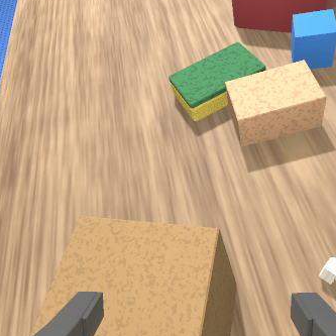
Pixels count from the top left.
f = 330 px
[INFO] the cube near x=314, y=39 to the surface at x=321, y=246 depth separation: 85 mm
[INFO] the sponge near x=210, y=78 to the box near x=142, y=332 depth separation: 198 mm
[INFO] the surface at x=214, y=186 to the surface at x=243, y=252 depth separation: 44 mm
